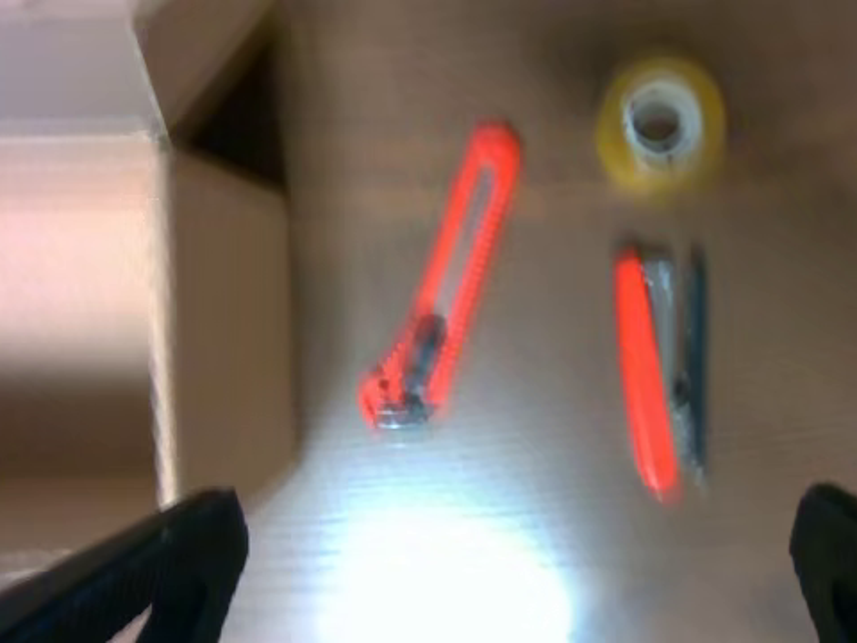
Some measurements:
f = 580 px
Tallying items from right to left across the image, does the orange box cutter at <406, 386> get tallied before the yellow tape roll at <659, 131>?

no

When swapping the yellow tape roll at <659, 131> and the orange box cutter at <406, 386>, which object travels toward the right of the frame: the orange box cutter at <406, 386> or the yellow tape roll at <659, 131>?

the orange box cutter

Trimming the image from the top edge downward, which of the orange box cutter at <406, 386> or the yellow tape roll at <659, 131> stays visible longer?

the orange box cutter

